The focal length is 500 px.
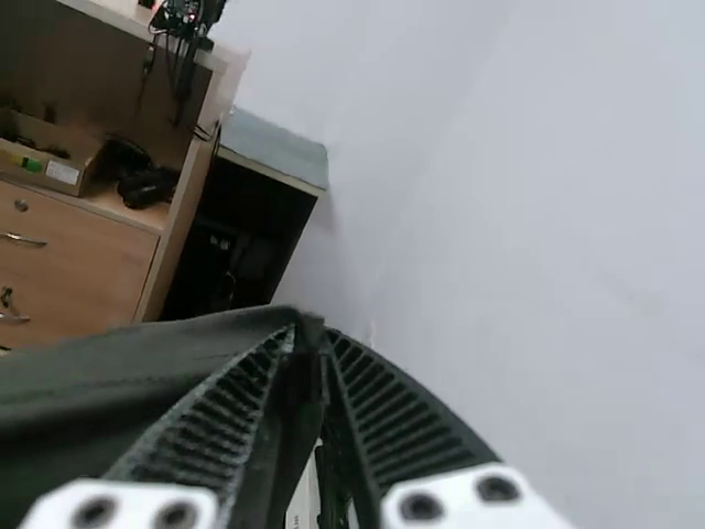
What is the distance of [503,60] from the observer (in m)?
1.37

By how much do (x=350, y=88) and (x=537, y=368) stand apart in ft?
3.91

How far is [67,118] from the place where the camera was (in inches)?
44.76

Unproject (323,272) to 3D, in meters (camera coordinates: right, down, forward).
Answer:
(-0.087, 0.054, 1.900)

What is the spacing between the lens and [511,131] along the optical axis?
3.868ft

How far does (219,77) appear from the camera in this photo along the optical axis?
1.02m

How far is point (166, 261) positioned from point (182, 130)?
0.31 meters

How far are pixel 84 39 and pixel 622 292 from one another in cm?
113.3

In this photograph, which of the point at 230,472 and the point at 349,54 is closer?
the point at 230,472

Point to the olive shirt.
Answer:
[121,374]

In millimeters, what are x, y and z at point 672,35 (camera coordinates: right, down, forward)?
(529, -361, 809)

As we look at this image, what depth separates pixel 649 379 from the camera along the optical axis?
0.64 metres

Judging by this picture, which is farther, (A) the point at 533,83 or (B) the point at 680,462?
(A) the point at 533,83

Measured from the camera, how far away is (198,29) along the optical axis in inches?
37.00

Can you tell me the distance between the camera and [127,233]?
1.06 metres

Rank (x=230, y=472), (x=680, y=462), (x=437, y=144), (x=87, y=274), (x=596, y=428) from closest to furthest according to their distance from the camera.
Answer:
1. (x=230, y=472)
2. (x=680, y=462)
3. (x=596, y=428)
4. (x=87, y=274)
5. (x=437, y=144)

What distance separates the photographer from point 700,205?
65.6cm

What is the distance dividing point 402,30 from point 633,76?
89.5cm
